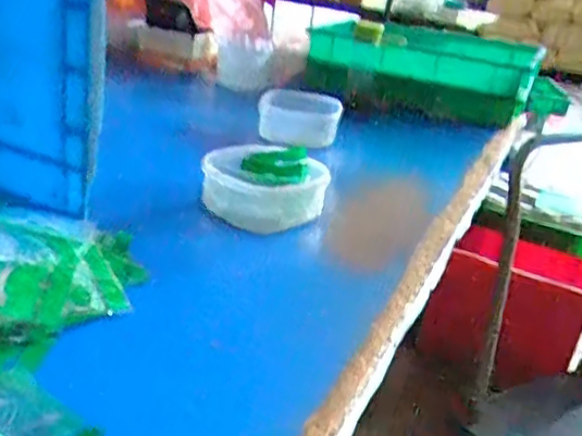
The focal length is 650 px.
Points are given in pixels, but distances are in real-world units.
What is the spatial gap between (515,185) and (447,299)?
24.42 inches

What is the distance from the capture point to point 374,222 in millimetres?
1002

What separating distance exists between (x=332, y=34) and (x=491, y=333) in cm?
96.3

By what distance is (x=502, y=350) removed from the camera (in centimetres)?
167.4

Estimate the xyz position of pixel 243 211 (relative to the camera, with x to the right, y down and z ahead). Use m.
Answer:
(-0.071, -0.010, 0.965)

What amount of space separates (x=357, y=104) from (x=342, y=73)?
137 millimetres

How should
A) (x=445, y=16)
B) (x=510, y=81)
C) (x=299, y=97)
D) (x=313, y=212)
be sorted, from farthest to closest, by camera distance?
(x=445, y=16)
(x=510, y=81)
(x=299, y=97)
(x=313, y=212)

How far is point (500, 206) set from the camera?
1.921 m

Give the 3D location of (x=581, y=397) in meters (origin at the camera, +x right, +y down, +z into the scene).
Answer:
(0.699, 0.432, 1.575)

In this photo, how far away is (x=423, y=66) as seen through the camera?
5.437 feet

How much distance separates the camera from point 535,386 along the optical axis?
1575 mm

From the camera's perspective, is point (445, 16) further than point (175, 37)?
Yes

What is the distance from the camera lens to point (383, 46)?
1.752 m

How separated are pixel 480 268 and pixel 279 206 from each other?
2.839 feet

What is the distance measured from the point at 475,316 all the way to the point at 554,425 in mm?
312

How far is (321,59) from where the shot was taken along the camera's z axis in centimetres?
208.2

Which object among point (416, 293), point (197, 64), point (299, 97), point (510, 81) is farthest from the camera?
point (197, 64)

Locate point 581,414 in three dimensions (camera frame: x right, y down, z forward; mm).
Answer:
(696, 472, 1569)

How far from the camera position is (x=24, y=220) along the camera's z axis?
747 mm

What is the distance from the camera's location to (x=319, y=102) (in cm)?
138.1

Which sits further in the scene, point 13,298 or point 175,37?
point 175,37

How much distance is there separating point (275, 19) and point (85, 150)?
82.28 inches
